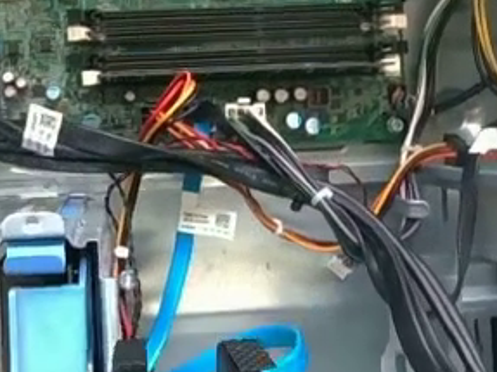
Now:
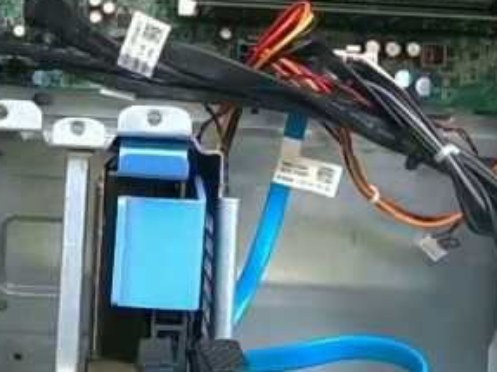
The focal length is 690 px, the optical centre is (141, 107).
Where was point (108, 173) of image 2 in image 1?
[1, 269]
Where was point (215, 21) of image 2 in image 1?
[120, 85]
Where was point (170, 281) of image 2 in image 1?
[58, 358]
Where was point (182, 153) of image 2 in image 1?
[59, 248]
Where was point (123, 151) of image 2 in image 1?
[9, 251]
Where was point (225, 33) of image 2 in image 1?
[129, 96]
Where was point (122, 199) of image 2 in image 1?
[12, 292]
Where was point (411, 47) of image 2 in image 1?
[298, 92]
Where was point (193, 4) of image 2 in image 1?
[95, 74]
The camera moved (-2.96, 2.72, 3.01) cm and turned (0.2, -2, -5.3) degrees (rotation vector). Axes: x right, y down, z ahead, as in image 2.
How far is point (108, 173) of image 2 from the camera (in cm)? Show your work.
In image 1: (1, 269)
Lens distortion: small
Without the rotation = (1, 269) rotated by (-0.2, 2, 5.3) degrees = (11, 258)
Disparity in x = 11 − 108 = -97 px
Pixels from centre = 11 − 141 = -130 px
Depth = (focal length × move right − pixels from centre × move ahead) / disparity = (690 × (-2.96) − (-130) × 3.01) / (-97) = (-2042.4 − (-391.3)) / (-97) = -1651.1 / (-97) = 17.0 cm
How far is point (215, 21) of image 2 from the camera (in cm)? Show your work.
In image 1: (120, 85)
Lens distortion: small
Without the rotation = (120, 85) rotated by (-0.2, 2, 5.3) degrees = (146, 87)
Disparity in x = 146 − 215 = -69 px
Pixels from centre = 146 − 141 = 5 px
Depth = (focal length × move right − pixels from centre × move ahead) / disparity = (690 × (-2.96) − 5 × 3.01) / (-69) = (-2042.4 − 15.05) / (-69) = -2057.45 / (-69) = 29.8 cm
